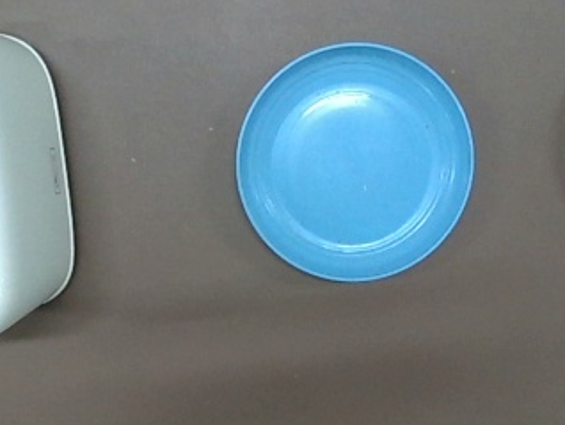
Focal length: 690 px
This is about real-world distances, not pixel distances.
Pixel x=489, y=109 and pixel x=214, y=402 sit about 35.9 centimeters from each other.
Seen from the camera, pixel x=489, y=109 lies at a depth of 60.2 centimeters.
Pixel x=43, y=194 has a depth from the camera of 52.8 centimeters.
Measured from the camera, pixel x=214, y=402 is 62.9 centimeters away.
